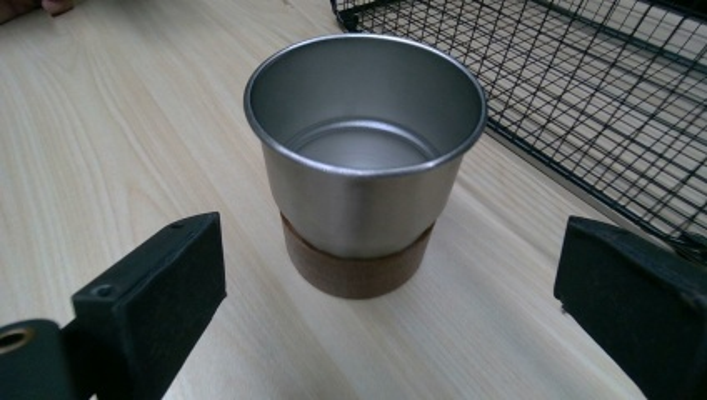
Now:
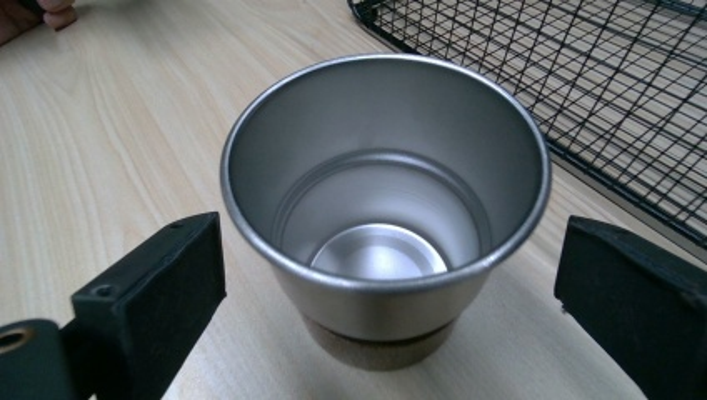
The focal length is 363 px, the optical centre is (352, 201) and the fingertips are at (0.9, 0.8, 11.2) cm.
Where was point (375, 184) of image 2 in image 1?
[358, 148]
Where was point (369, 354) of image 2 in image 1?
[349, 273]
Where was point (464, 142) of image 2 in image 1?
[428, 106]
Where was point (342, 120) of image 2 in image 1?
[333, 88]
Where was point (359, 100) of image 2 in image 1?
[347, 72]
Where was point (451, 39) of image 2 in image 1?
[421, 41]
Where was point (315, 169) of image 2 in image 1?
[310, 128]
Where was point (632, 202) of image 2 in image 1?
[585, 189]
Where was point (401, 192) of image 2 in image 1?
[374, 154]
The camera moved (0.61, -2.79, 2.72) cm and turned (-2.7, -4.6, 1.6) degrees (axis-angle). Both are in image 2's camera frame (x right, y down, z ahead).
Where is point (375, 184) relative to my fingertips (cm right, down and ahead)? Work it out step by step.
Same point in image 1: (358, 148)
Lens distortion: small
With the camera's turn undone = (358, 148) rotated by (2.7, 4.6, -1.6) degrees = (386, 130)
Disparity in y = 130 − 184 = -54 px
Pixels from centre = 130 − 201 = -71 px
Depth = (focal length × move down − pixels from centre × move ahead) / disparity = (363 × (-2.79) − (-71) × 2.72) / (-54) = (-1012.77 − (-193.12)) / (-54) = -819.65 / (-54) = 15.2 cm
Right of the camera = (x − centre x) × depth / focal length = (375 − 352) × 15.2 / 363 = 1.0 cm
Down from the camera = (y − centre y) × depth / focal length = (184 − 201) × 15.2 / 363 = -0.7 cm
Offset = (right, down, depth) − fingertips = (1.0, -0.7, 15.2) − (0.9, 0.8, 11.2) = (0.1, -1.5, 4.0) cm
If I closed now, would that point be between the fingertips? no
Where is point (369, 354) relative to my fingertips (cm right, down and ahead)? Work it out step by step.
Same point in image 1: (349, 273)
Lens distortion: small
With the camera's turn undone = (349, 273) rotated by (2.7, 4.6, -1.6) degrees = (380, 255)
Disparity in y = 255 − 354 = -99 px
Pixels from centre = 255 − 201 = 54 px
Depth = (focal length × move down − pixels from centre × move ahead) / disparity = (363 × (-2.79) − 54 × 2.72) / (-99) = (-1012.77 − 146.88) / (-99) = -1159.65 / (-99) = 11.7 cm
Right of the camera = (x − centre x) × depth / focal length = (369 − 352) × 11.7 / 363 = 0.5 cm
Down from the camera = (y − centre y) × depth / focal length = (354 − 201) × 11.7 / 363 = 4.9 cm
Offset = (right, down, depth) − fingertips = (0.5, 4.9, 11.7) − (0.9, 0.8, 11.2) = (-0.4, 4.1, 0.5) cm
If I closed now, would that point be between the fingertips? no
